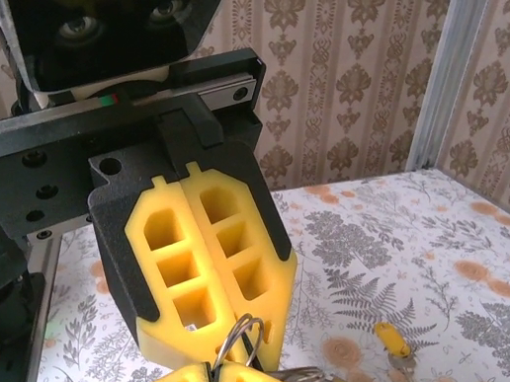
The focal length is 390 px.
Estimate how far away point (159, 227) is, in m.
0.11
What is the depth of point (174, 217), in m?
0.11
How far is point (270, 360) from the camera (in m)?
0.11
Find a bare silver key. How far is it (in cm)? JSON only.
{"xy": [405, 364], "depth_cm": 39.3}
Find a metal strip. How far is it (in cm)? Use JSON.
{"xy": [465, 15], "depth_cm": 65.3}
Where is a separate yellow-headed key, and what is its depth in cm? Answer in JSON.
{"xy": [394, 343], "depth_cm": 40.9}
